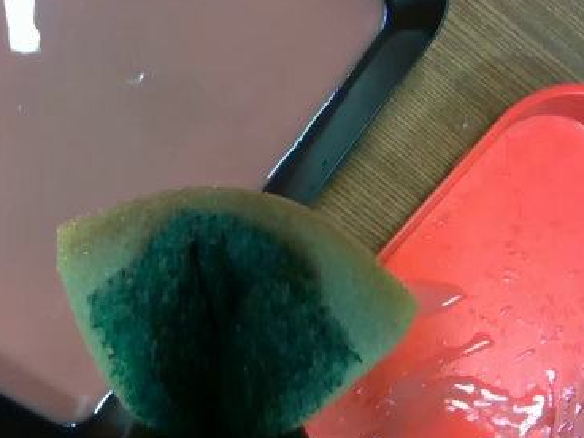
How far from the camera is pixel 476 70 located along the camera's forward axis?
0.846 ft

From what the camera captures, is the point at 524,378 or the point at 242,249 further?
the point at 524,378

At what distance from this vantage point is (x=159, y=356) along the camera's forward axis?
0.214 feet

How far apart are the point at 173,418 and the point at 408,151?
0.215 m

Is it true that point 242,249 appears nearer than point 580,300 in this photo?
Yes

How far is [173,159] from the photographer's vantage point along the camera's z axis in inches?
8.91

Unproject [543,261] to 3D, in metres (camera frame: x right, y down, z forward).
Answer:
(0.128, 0.021, 0.286)

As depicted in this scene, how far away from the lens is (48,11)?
20.0 centimetres

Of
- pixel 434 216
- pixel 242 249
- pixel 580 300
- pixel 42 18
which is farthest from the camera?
pixel 580 300

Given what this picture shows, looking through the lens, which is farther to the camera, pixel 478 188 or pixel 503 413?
pixel 503 413

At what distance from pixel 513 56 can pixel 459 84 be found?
0.100 ft

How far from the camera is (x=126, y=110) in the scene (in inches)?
8.52

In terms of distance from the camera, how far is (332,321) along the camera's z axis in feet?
0.241

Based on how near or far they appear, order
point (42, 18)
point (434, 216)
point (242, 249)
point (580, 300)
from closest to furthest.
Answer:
point (242, 249), point (42, 18), point (434, 216), point (580, 300)

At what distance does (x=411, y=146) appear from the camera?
25.7cm

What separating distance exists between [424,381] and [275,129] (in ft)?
0.511

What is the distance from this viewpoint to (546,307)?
29.3 cm

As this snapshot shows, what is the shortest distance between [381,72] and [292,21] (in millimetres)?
45

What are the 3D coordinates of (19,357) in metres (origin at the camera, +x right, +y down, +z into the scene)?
(-0.127, 0.065, 0.227)

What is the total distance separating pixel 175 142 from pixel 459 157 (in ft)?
0.451

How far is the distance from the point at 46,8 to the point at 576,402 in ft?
1.112

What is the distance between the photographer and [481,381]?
294 millimetres

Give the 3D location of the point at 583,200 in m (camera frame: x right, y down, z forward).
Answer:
(0.147, -0.010, 0.284)
